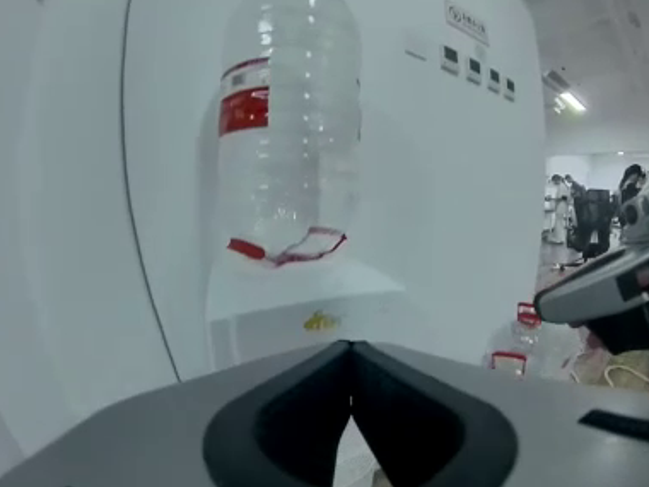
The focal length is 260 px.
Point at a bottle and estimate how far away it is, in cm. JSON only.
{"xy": [289, 89], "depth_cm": 32.8}
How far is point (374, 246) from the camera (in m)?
0.70
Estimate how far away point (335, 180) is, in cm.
39.1
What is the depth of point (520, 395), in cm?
5.3
